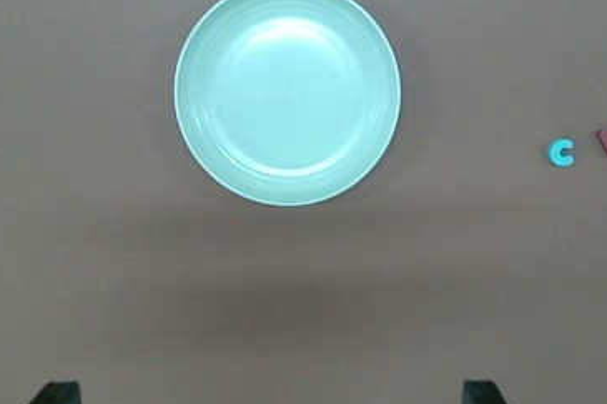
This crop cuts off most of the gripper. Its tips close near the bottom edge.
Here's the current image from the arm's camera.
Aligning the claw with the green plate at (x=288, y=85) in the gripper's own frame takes 0.5 in left and 3.3 in up.
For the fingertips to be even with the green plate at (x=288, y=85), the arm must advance 16.8 in.
